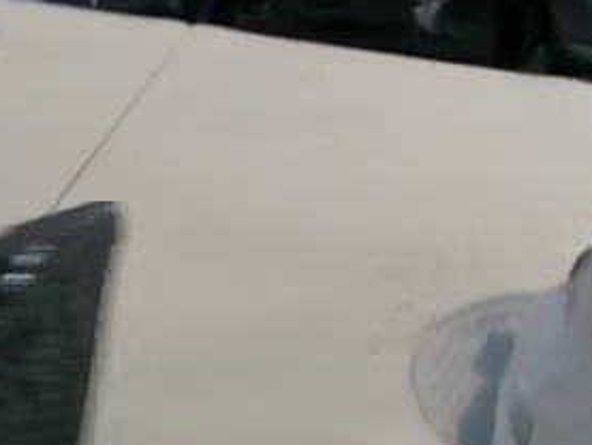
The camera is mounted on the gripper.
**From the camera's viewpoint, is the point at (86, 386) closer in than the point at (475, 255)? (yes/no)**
yes

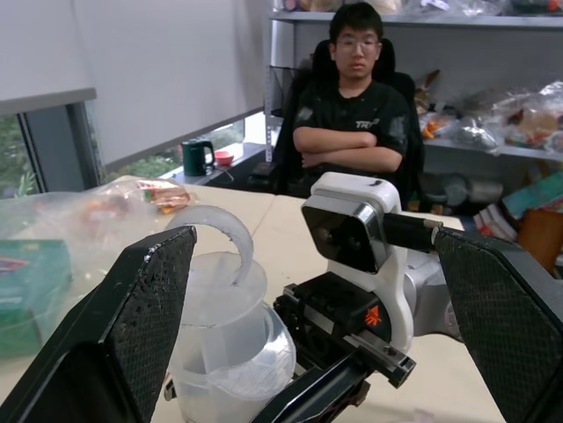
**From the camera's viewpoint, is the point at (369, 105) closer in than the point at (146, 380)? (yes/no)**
no

